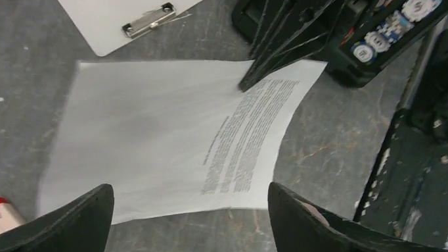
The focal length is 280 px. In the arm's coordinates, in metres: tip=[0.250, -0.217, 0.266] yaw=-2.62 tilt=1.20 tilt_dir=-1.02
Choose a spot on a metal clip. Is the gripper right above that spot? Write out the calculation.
Metal clip: pixel (164, 14)
Going straight down, the gripper lands at: (202, 225)
Error right in the image ≈ -0.061 m
Error up in the image ≈ 0.353 m
Image right, in the arm's axes = (cos(yaw), sin(yaw)) = (cos(-2.62), sin(-2.62)) = (-0.867, -0.498)
Image up, in the arm's axes = (-sin(yaw), cos(yaw)) = (0.498, -0.867)
Move = error right * image right + error up * image up = -0.061 * (-0.867, -0.498) + 0.353 * (0.498, -0.867) = (0.229, -0.276) m
Goal = tip + move = (0.250, -0.217) + (0.229, -0.276) = (0.479, -0.493) m
Length of the move = sqrt(0.229^2 + (-0.276)^2) = 0.359 m
Lined up (within 0.02 m)? 0.359 >= 0.02, so no
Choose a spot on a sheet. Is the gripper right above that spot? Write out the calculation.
Sheet: pixel (166, 135)
Going straight down, the gripper lands at: (202, 225)
Error right in the image ≈ -0.049 m
Error up in the image ≈ 0.123 m
Image right, in the arm's axes = (cos(yaw), sin(yaw)) = (cos(-2.62), sin(-2.62)) = (-0.867, -0.498)
Image up, in the arm's axes = (-sin(yaw), cos(yaw)) = (0.498, -0.867)
Move = error right * image right + error up * image up = -0.049 * (-0.867, -0.498) + 0.123 * (0.498, -0.867) = (0.104, -0.082) m
Goal = tip + move = (0.250, -0.217) + (0.104, -0.082) = (0.354, -0.299) m
Length of the move = sqrt(0.104^2 + (-0.082)^2) = 0.132 m
Lined up (within 0.02 m)? 0.132 >= 0.02, so no
